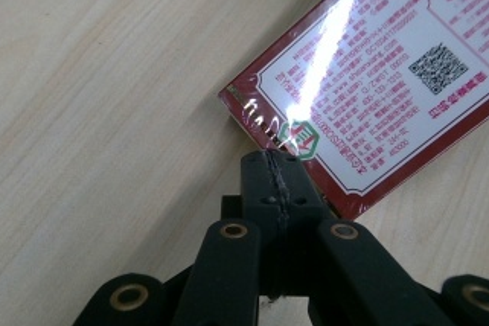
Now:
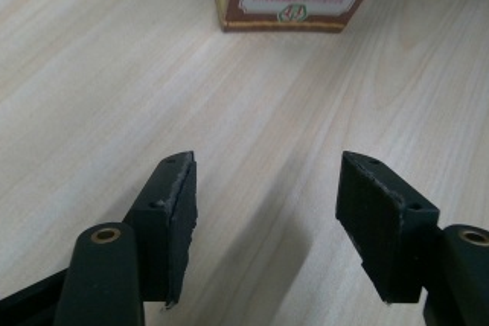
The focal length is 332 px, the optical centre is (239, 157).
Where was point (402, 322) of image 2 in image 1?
out of view
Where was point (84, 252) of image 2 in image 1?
on the gripper
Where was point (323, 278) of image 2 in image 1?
out of view
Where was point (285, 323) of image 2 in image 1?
out of view
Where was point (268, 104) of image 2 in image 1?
hidden
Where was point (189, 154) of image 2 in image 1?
on the gripper
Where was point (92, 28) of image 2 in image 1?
[89, 166]
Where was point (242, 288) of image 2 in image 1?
out of view
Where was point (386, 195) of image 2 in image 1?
on the gripper
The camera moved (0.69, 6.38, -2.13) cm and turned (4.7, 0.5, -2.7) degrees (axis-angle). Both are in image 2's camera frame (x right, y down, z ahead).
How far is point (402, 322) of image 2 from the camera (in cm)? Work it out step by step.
Match in image 1: out of view, so can't triangulate
Depth ≈ 11.5 cm
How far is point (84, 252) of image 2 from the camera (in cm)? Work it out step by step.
Match in image 1: it moves with the camera, so can't triangulate
Depth ≈ 5.8 cm
